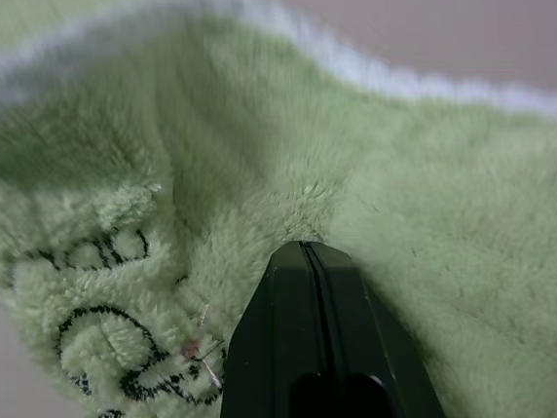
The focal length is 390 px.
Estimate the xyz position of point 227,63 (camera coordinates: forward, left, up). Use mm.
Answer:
(98, 13, 37)

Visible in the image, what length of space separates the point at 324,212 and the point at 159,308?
46 mm

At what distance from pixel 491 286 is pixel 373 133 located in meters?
0.04

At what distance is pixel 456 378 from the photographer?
7.6 cm

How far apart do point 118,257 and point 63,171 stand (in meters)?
0.02

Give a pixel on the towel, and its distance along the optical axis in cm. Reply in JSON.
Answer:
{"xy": [246, 147], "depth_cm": 9.9}

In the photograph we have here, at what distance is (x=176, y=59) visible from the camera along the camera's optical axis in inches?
3.59

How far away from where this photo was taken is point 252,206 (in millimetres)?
96

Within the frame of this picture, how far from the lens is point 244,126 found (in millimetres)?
99

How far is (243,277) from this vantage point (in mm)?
88

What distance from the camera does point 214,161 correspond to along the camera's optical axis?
94 millimetres

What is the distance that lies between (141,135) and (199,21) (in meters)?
0.04

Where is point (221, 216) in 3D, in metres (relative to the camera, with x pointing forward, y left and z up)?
(0.093, 0.014, -0.002)

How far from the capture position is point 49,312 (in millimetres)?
74

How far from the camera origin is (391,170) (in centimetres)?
9.6
